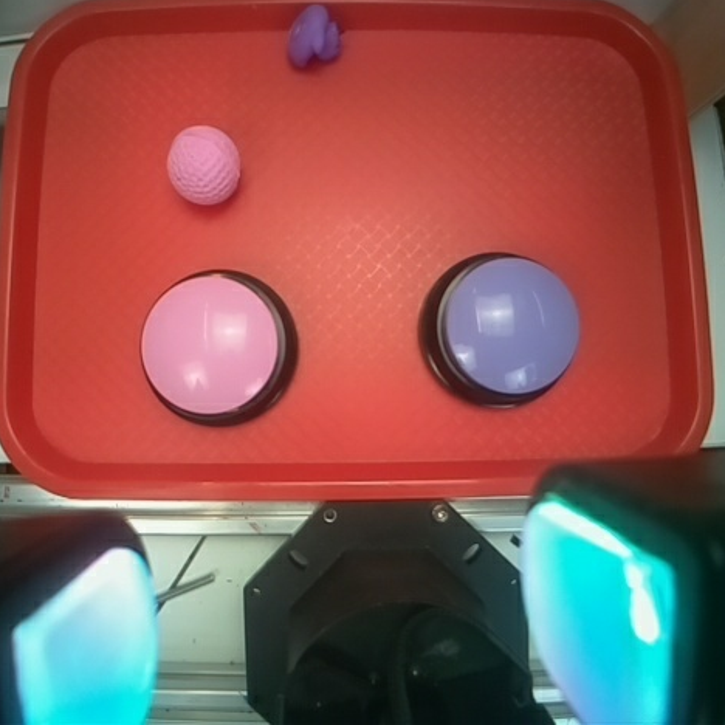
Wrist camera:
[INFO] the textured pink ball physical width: 1.6 inches.
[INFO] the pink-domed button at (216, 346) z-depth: 10.5 inches.
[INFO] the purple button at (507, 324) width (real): 3.0 inches.
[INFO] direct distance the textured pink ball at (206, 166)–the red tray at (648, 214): 10.5 inches.
